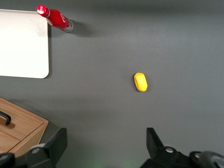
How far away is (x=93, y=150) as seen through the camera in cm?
65.0

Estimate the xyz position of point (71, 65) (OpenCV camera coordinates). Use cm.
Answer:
(-18.0, -8.1, 57.5)

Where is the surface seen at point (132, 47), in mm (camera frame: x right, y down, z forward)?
(79, -154, 559)

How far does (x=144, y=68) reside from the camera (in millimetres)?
575

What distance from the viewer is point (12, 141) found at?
17.36 inches

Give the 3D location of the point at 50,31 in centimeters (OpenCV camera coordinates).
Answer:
(-26.1, -21.7, 55.0)

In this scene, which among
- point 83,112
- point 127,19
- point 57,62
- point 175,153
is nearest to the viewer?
point 175,153

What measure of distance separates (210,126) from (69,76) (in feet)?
2.248

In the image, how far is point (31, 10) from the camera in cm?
53.6

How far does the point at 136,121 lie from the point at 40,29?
1.877 feet

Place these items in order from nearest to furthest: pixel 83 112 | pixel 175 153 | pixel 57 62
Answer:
pixel 175 153 < pixel 57 62 < pixel 83 112

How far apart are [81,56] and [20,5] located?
308 mm

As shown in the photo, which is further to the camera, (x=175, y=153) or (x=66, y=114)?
(x=66, y=114)

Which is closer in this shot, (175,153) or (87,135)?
(175,153)

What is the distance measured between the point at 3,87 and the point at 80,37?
0.411m

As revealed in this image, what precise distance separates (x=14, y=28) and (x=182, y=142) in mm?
900

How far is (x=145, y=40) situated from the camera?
55.3 cm

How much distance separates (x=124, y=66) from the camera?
0.574 metres

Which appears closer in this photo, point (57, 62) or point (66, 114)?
point (57, 62)

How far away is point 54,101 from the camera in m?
0.606

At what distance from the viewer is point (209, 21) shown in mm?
538

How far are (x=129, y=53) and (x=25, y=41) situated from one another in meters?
0.437

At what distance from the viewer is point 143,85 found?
541mm
